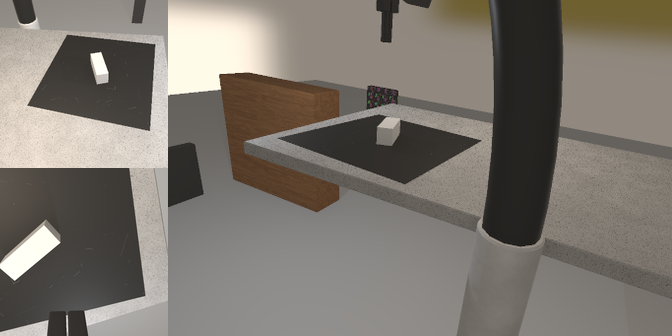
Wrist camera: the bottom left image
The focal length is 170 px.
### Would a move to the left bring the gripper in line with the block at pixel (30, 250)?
yep

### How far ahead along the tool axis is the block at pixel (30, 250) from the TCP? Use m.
0.184 metres

